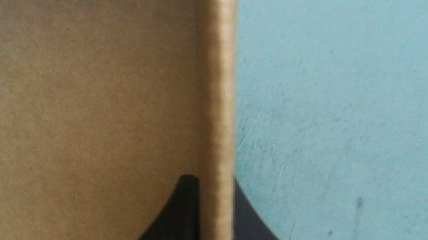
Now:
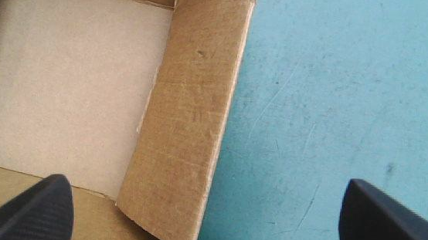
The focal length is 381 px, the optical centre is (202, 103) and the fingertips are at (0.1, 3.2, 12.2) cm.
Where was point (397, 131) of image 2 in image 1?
[362, 166]
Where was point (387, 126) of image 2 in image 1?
[352, 162]
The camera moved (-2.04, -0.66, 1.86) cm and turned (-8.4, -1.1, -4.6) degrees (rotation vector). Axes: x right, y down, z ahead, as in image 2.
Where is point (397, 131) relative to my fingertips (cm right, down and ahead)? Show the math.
Match in image 1: (362, 166)
Lens distortion: small
Without the rotation = (362, 166) rotated by (8.4, 1.1, 4.6) degrees = (365, 123)
Parallax in x = 365 - 397 = -32 px
Pixels from centre = 365 - 202 = 163 px
Depth = (focal length * move right - pixels from centre * move ahead) / parallax = (381 * (-2.04) - 163 * 1.86) / (-32) = (-777.24 - 303.18) / (-32) = -1080.42 / (-32) = 33.8 cm
Right of the camera ~ 17.1 cm
Down from the camera ~ 2.5 cm
Offset = (right, down, depth) - fingertips = (17.1, 2.5, 33.8) - (0.1, 3.2, 12.2) = (17.0, -0.7, 21.6) cm
Between the fingers? no
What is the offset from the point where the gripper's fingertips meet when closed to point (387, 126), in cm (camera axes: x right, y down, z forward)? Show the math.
Match in image 1: (352, 162)
Lens distortion: small
Without the rotation = (352, 162) rotated by (8.4, 1.1, 4.6) degrees = (355, 118)
Parallax in x = 355 - 387 = -32 px
Pixels from centre = 355 - 202 = 153 px
Depth = (focal length * move right - pixels from centre * move ahead) / parallax = (381 * (-2.04) - 153 * 1.86) / (-32) = (-777.24 - 284.58) / (-32) = -1061.82 / (-32) = 33.2 cm
Right of the camera ~ 15.9 cm
Down from the camera ~ 2.0 cm
Offset = (right, down, depth) - fingertips = (15.9, 2.0, 33.2) - (0.1, 3.2, 12.2) = (15.8, -1.2, 21.0) cm
Between the fingers? no
